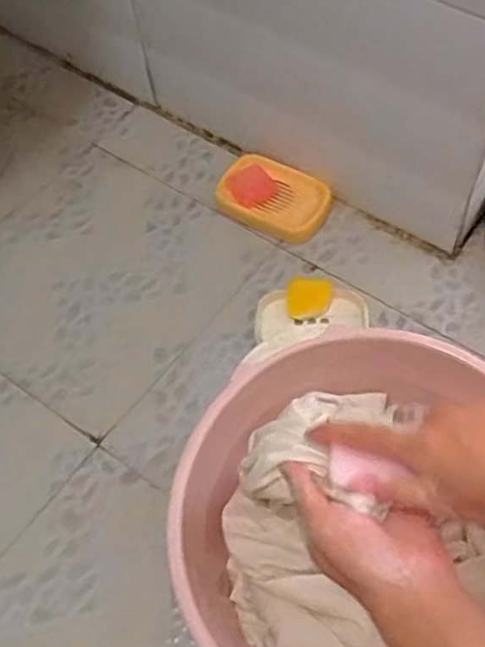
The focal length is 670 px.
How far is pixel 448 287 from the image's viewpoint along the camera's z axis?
28.64 inches

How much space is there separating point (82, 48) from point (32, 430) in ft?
1.710

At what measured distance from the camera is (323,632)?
471 mm

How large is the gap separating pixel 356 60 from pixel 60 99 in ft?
1.516

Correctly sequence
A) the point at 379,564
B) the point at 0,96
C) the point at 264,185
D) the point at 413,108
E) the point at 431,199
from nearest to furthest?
1. the point at 379,564
2. the point at 413,108
3. the point at 431,199
4. the point at 264,185
5. the point at 0,96

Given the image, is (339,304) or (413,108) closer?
(413,108)

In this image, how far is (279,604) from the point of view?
0.489 m

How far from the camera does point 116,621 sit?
59.3 centimetres

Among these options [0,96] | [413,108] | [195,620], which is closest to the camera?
[195,620]

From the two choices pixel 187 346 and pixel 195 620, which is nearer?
pixel 195 620

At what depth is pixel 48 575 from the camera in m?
0.617

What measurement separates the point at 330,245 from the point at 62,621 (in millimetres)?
464

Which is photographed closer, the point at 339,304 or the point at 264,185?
the point at 339,304

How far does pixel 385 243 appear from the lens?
0.772 metres

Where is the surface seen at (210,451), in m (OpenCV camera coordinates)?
(-0.027, 0.112, 0.596)

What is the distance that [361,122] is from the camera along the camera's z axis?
2.244ft

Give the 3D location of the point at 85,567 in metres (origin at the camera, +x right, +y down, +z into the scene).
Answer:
(-0.138, 0.217, 0.617)

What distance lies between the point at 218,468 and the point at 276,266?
0.861 feet

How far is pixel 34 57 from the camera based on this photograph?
3.190 ft

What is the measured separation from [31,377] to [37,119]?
377mm

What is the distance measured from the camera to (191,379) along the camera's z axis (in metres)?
0.706

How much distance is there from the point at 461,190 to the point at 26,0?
0.631 meters

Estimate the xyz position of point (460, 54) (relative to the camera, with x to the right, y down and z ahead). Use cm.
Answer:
(18.7, -23.0, 55.2)
